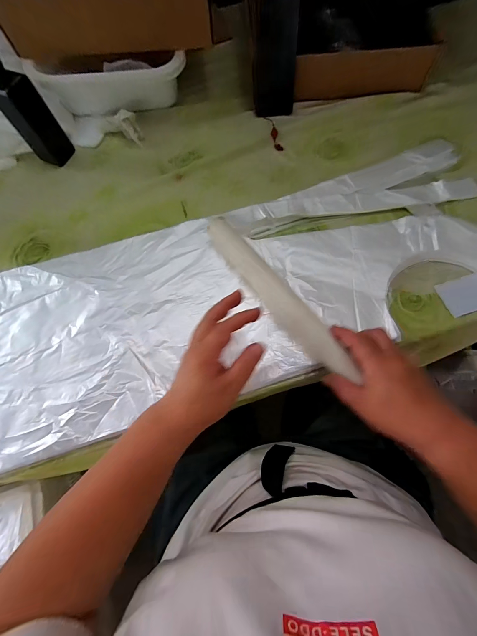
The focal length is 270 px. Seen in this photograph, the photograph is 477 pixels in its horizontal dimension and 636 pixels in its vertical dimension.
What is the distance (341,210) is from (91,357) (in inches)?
18.79

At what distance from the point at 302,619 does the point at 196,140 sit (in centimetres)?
72.0

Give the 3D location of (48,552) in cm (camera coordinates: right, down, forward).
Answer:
(-16.0, 20.1, 23.3)

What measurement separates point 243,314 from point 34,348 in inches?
13.21

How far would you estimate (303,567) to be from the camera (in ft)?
0.644

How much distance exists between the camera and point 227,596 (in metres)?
0.186

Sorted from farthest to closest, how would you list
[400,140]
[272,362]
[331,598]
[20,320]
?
1. [400,140]
2. [20,320]
3. [272,362]
4. [331,598]

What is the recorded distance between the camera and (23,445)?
1.228ft

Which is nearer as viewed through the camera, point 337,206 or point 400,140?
point 337,206

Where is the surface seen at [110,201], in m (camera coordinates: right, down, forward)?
(-0.235, -0.215, 0.537)

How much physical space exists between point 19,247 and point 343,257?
563mm

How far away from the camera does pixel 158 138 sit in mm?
591

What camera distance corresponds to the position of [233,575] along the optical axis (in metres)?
0.201

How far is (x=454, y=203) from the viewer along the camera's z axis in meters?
0.471

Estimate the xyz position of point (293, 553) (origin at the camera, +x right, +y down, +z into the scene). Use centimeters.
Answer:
(4.6, 19.2, 20.9)

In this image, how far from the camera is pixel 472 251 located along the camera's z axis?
41.9cm

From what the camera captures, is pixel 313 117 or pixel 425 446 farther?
pixel 313 117

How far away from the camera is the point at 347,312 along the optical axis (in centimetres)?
40.9

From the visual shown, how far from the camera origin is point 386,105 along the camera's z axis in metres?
0.574

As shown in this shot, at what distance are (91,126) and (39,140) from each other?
0.418 feet

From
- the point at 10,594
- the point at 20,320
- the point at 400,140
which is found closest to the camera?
the point at 10,594

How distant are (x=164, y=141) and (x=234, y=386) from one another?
21.75 inches

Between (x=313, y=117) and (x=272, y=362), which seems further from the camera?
(x=313, y=117)
